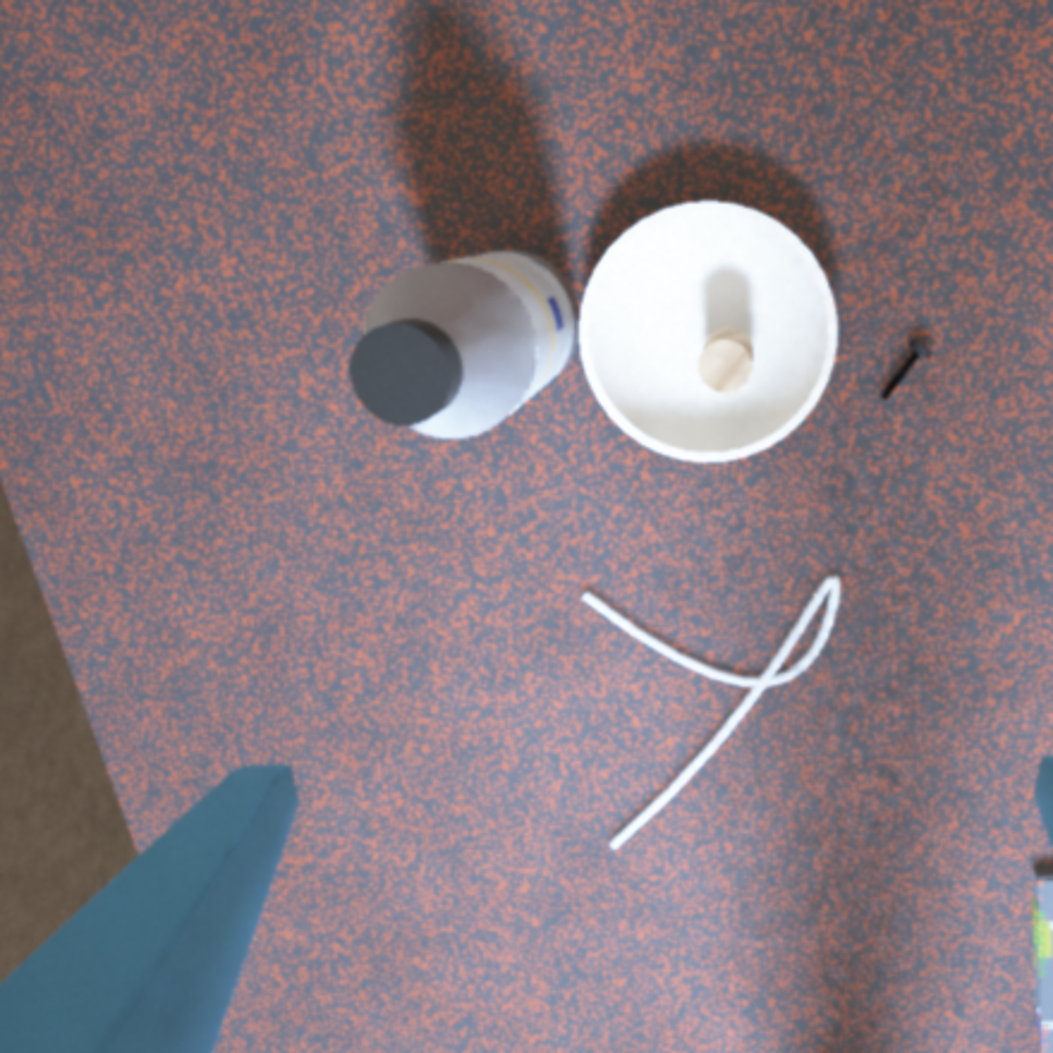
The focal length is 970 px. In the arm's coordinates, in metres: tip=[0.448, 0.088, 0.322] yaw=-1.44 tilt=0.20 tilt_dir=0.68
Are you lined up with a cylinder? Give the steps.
Cylinder: at (726, 360)
Going straight down, the gripper lands at: (735, 385)
Error right in the picture ≈ -0.004 m
Error up in the picture ≈ 0.010 m
Picture right, in the arm's axes = (cos(yaw), sin(yaw)) = (cos(-1.44), sin(-1.44)) = (0.130, -0.991)
Picture up, in the arm's axes = (-sin(yaw), cos(yaw)) = (0.991, 0.130)
Move = error right × picture right + error up × picture up = -0.004 × (0.130, -0.991) + 0.010 × (0.991, 0.130) = (0.009, 0.005) m
New position = tip + move = (0.448, 0.088) + (0.009, 0.005) = (0.457, 0.093) m
Length of the move = √(0.009² + 0.005²) = 0.010 m
Lined up (within 0.02 m)? 0.010 < 0.02, so yes
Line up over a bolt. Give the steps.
Bolt: at (908, 364)
Going straight down, the gripper lands at: (735, 385)
Error right in the picture ≈ 0.068 m
Error up in the picture ≈ 0.002 m
Picture right, in the arm's axes = (cos(yaw), sin(yaw)) = (cos(-1.44), sin(-1.44)) = (0.130, -0.991)
Picture up, in the arm's axes = (-sin(yaw), cos(yaw)) = (0.991, 0.130)
Move = error right × picture right + error up × picture up = 0.068 × (0.130, -0.991) + 0.002 × (0.991, 0.130) = (0.011, -0.067) m
New position = tip + move = (0.448, 0.088) + (0.011, -0.067) = (0.459, 0.021) m
Length of the move = √(0.011² + (-0.067)²) = 0.068 m
Lined up before the move (within 0.02 m)? 0.068 ≥ 0.02, so no
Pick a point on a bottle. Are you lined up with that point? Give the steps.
Bottle: at (465, 343)
Going straight down, the gripper lands at: (735, 385)
Error right in the picture ≈ -0.080 m
Error up in the picture ≈ 0.027 m
Picture right, in the arm's axes = (cos(yaw), sin(yaw)) = (cos(-1.44), sin(-1.44)) = (0.130, -0.991)
Picture up, in the arm's axes = (-sin(yaw), cos(yaw)) = (0.991, 0.130)
Move = error right × picture right + error up × picture up = -0.080 × (0.130, -0.991) + 0.027 × (0.991, 0.130) = (0.016, 0.083) m
New position = tip + move = (0.448, 0.088) + (0.016, 0.083) = (0.464, 0.171) m
Length of the move = √(0.016² + 0.083²) = 0.085 m
Lined up (within 0.02 m)? 0.085 ≥ 0.02, so no
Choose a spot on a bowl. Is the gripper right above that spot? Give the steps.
Bowl: at (690, 300)
Going straight down, the gripper lands at: (735, 385)
Error right in the picture ≈ -0.021 m
Error up in the picture ≈ 0.028 m
Picture right, in the arm's axes = (cos(yaw), sin(yaw)) = (cos(-1.44), sin(-1.44)) = (0.130, -0.991)
Picture up, in the arm's axes = (-sin(yaw), cos(yaw)) = (0.991, 0.130)
Move = error right × picture right + error up × picture up = -0.021 × (0.130, -0.991) + 0.028 × (0.991, 0.130) = (0.025, 0.024) m
New position = tip + move = (0.448, 0.088) + (0.025, 0.024) = (0.473, 0.112) m
Length of the move = √(0.025² + 0.024²) = 0.035 m
Lined up (within 0.02 m)? 0.035 ≥ 0.02, so no
